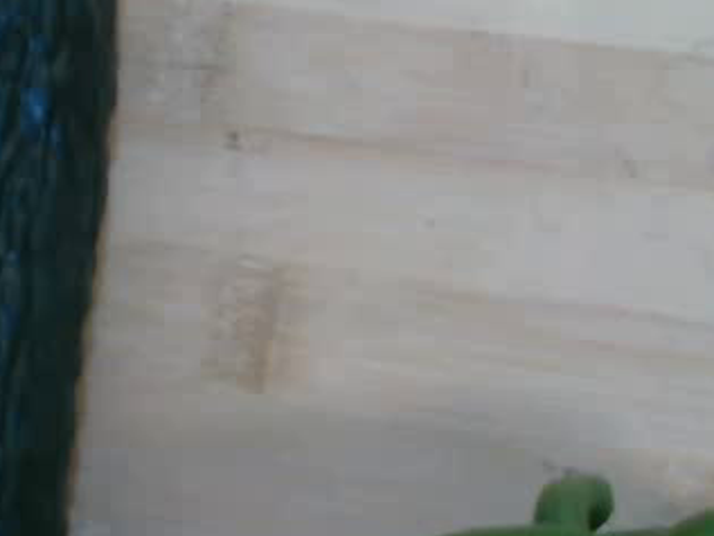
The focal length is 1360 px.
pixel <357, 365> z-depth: 220 mm
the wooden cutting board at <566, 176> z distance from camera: 231 mm
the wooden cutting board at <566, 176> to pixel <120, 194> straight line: 75 mm
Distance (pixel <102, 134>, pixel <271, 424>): 54 mm
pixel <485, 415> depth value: 216 mm
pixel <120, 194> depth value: 232 mm
